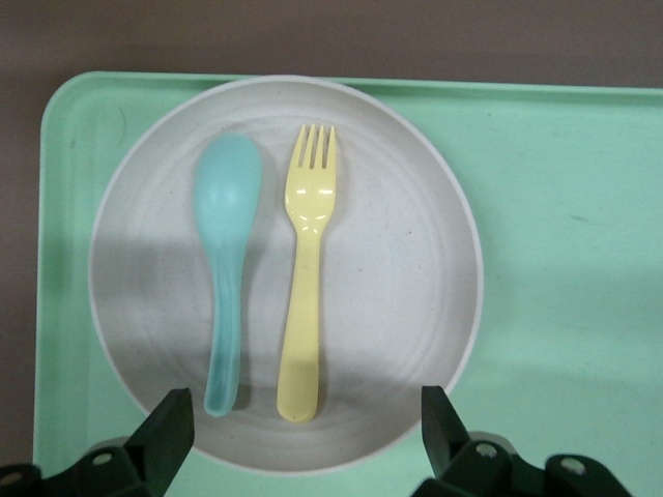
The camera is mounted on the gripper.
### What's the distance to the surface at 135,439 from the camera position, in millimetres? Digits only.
114

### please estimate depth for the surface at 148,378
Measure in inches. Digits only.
8.2

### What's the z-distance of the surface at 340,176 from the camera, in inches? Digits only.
8.2

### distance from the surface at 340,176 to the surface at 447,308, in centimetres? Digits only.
8.7

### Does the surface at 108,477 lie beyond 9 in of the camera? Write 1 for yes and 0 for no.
0

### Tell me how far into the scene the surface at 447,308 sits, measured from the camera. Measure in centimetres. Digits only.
20.4

